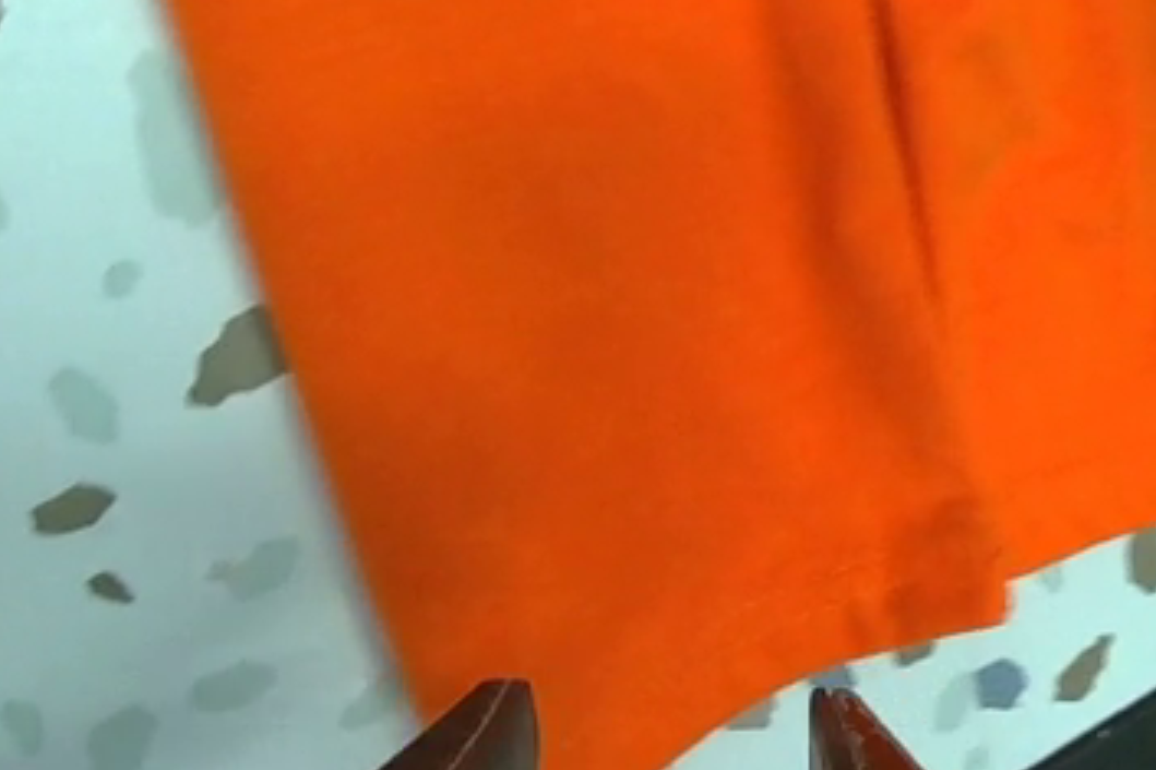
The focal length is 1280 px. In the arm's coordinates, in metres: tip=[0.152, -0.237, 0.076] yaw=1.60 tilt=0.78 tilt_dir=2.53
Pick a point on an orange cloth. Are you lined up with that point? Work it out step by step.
Orange cloth: at (741, 103)
Where the gripper would land if it went straight down: (481, 574)
Error right in the image: about 0.047 m
Error up in the image: about 0.073 m
Image right, in the arm's axes = (cos(yaw), sin(yaw)) = (cos(1.60), sin(1.60)) = (-0.029, 1.000)
Image up, in the arm's axes = (-sin(yaw), cos(yaw)) = (-1.000, -0.029)
Move = error right * image right + error up * image up = 0.047 * (-0.029, 1.000) + 0.073 * (-1.000, -0.029) = (-0.074, 0.045) m
Target = tip + move = (0.152, -0.237) + (-0.074, 0.045) = (0.078, -0.192) m
Length of the move = sqrt((-0.074)^2 + 0.045^2) = 0.087 m
Lined up (within 0.02 m)? 0.087 >= 0.02, so no
